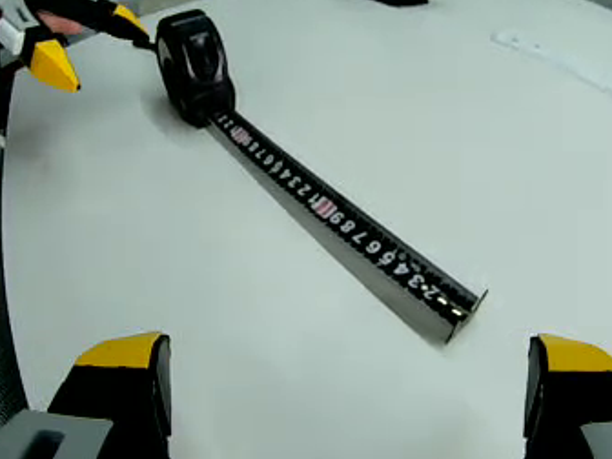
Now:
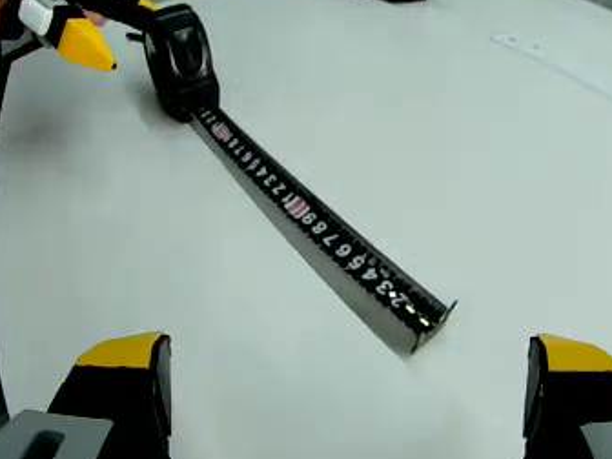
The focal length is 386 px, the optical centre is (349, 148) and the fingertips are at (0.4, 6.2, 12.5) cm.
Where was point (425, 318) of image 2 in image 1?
[457, 309]
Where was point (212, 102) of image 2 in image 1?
[228, 107]
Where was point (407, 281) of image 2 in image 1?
[437, 274]
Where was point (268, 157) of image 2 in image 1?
[291, 159]
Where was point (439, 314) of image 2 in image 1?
[471, 303]
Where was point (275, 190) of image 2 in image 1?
[301, 191]
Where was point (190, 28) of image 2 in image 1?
[205, 33]
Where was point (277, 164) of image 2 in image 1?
[301, 166]
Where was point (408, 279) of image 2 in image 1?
[439, 272]
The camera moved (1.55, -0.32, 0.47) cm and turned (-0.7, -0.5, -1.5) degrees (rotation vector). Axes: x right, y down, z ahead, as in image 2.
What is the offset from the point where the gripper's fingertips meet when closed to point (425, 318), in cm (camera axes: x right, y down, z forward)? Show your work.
In image 1: (457, 309)
Lens distortion: too large to triangulate
Depth ≈ 15.9 cm
Right of the camera ≈ 3.4 cm
Down from the camera ≈ 7.6 cm
Offset = (right, down, depth) − fingertips = (3.4, 7.6, 15.9) − (0.4, 6.2, 12.5) = (3.0, 1.4, 3.4) cm
Between the fingers? no
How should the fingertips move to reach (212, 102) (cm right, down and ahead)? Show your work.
In image 1: (228, 107)
Lens distortion: too large to triangulate
Depth ≈ 29.4 cm
Right of the camera ≈ -11.0 cm
Down from the camera ≈ -3.6 cm
Offset = (right, down, depth) − fingertips = (-11.0, -3.6, 29.4) − (0.4, 6.2, 12.5) = (-11.4, -9.8, 16.9) cm
Between the fingers? no
